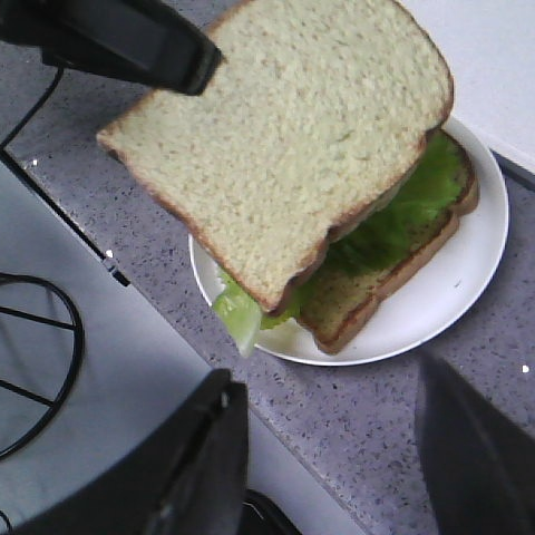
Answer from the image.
In the wrist camera view, aligning the jaws with the sandwich takes a move of 0.6 cm left and 2.1 cm up.
In this image, the plate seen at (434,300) sits on the gripper's right.
Along where the gripper points, the separation between its tips and the plate is 17.0 cm.
Along the tool axis, the sandwich sits beyond the tool tip by 14.9 cm.
